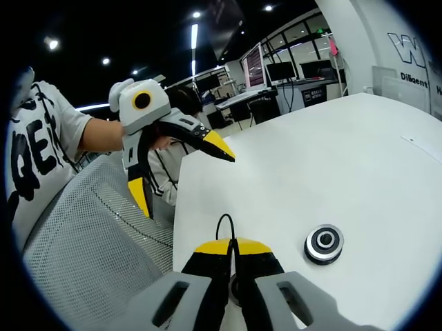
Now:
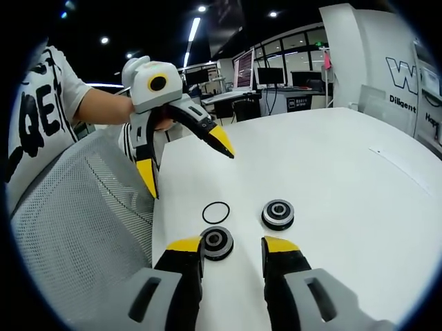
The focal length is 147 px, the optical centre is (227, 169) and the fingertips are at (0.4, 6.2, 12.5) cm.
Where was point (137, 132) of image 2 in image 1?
[129, 153]
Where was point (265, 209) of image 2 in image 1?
[309, 239]
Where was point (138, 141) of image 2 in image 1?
[130, 161]
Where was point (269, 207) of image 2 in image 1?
[314, 236]
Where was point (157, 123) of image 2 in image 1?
[154, 140]
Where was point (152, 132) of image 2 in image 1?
[147, 150]
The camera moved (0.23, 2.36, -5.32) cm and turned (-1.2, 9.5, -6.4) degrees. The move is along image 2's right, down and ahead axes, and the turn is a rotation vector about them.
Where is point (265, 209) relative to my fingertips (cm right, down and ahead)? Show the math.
Same point in image 1: (309, 239)
Lens distortion: too large to triangulate
Depth by eye ≈ 18.4 cm
Right of the camera ≈ 5.0 cm
Down from the camera ≈ 5.3 cm
Offset = (right, down, depth) − fingertips = (5.0, 5.3, 18.4) − (0.4, 6.2, 12.5) = (4.6, -0.9, 5.9) cm
Between the fingers? no
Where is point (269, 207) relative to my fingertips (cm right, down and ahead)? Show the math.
Same point in image 1: (314, 236)
Lens distortion: too large to triangulate
Depth by eye ≈ 18.6 cm
Right of the camera ≈ 5.6 cm
Down from the camera ≈ 5.0 cm
Offset = (right, down, depth) − fingertips = (5.6, 5.0, 18.6) − (0.4, 6.2, 12.5) = (5.2, -1.2, 6.1) cm
Between the fingers? no
